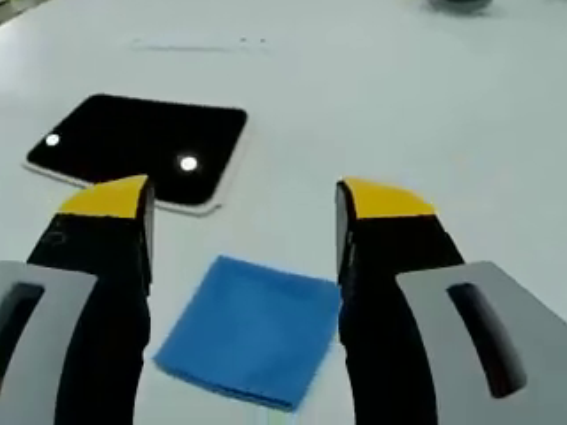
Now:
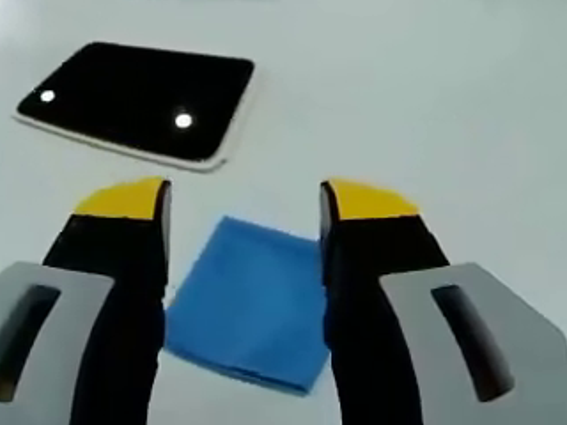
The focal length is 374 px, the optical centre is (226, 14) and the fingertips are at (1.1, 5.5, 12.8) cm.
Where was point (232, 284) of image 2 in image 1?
[227, 316]
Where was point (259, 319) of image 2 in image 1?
[253, 346]
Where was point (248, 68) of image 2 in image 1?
[242, 117]
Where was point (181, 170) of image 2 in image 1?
[178, 214]
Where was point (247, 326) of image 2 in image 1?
[241, 352]
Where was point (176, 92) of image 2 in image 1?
[174, 142]
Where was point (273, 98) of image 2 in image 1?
[266, 143]
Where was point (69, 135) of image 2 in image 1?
[76, 182]
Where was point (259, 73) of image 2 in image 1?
[252, 122]
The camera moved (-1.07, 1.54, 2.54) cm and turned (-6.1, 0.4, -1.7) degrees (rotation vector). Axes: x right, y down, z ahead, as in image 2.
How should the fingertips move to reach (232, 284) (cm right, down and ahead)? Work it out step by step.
Same point in image 1: (227, 316)
Lens distortion: too large to triangulate
Depth ≈ 18.4 cm
Right of the camera ≈ 0.3 cm
Down from the camera ≈ 16.4 cm
From the fingertips = (right, down, depth) - fingertips = (0.3, 16.4, 18.4) - (1.1, 5.5, 12.8) = (-0.8, 10.9, 5.6) cm
If I closed now, would that point be between the fingertips? no
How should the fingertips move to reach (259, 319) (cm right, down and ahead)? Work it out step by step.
Same point in image 1: (253, 346)
Lens distortion: too large to triangulate
Depth ≈ 16.1 cm
Right of the camera ≈ 1.9 cm
Down from the camera ≈ 17.5 cm
From the fingertips = (right, down, depth) - fingertips = (1.9, 17.5, 16.1) - (1.1, 5.5, 12.8) = (0.8, 12.0, 3.3) cm
If I closed now, would that point be between the fingertips? no
